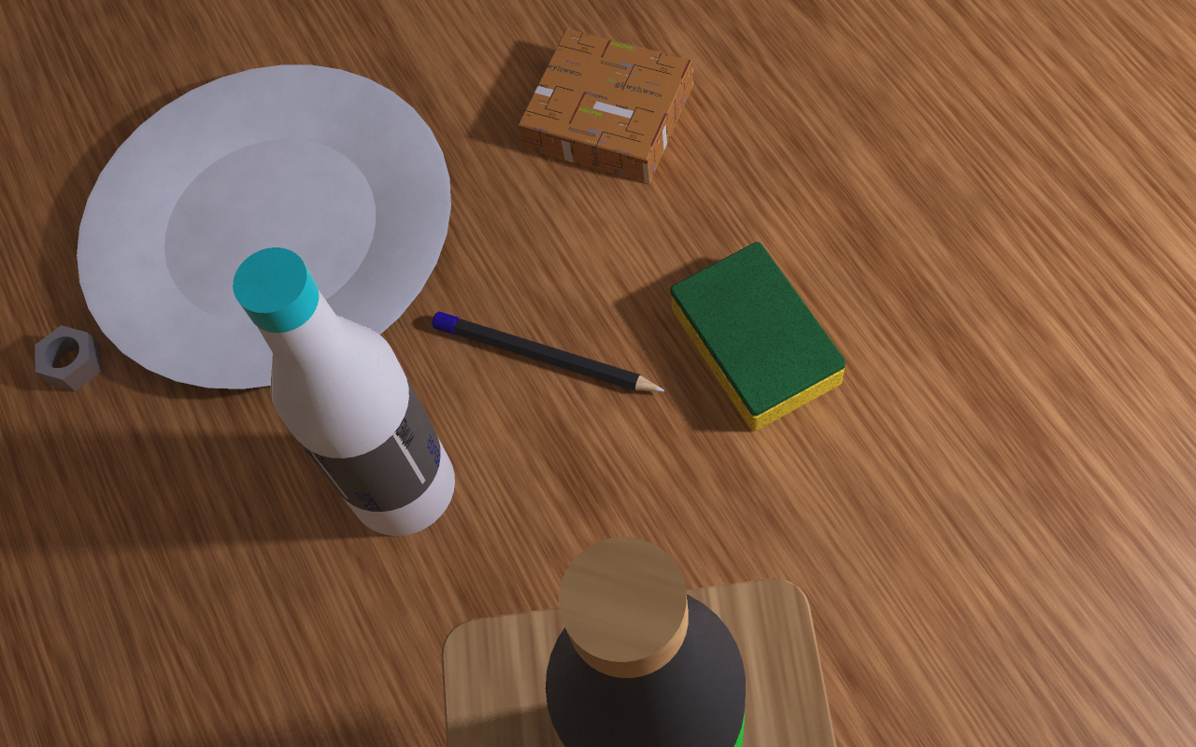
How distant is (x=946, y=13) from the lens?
82.4 centimetres

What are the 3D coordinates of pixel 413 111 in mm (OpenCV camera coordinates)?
(-116, -165, 807)

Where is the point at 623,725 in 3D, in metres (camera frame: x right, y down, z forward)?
(0.007, 0.096, 0.347)

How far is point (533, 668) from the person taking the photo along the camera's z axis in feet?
1.729

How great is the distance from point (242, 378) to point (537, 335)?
17.2 centimetres

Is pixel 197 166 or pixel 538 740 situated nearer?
pixel 538 740

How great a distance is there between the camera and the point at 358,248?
78.2cm

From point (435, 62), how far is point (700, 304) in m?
0.266

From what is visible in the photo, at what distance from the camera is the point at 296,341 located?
20.73 inches

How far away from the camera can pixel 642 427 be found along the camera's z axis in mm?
718

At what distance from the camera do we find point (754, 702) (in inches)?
20.20

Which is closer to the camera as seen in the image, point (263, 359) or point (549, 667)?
point (549, 667)

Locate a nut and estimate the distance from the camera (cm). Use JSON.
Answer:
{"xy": [59, 348], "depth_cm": 76.6}

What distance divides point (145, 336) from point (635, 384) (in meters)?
0.293

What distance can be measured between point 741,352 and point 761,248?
0.220ft

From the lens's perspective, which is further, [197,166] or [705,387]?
[197,166]

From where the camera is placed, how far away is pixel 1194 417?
692 mm

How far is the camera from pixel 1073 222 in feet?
2.460

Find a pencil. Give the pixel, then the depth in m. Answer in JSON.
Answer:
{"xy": [543, 353], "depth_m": 0.733}
